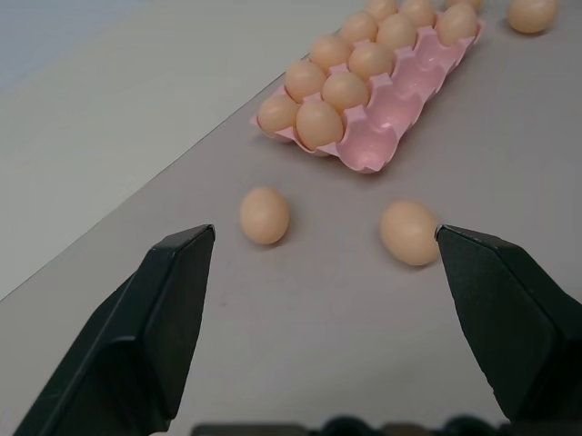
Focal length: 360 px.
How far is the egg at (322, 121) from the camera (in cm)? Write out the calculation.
Real size: about 3.9 cm
Endpoints: (297, 130), (340, 116)
Size in pixels = sqrt((340 - 297)^2 + (130 - 116)^2) = 45 px
Depth = focal length * real size / size in pixels = 360 * 3.9 / 45 = 31.2 cm
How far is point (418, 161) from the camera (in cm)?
30.9
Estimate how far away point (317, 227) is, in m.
0.290
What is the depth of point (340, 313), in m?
0.245
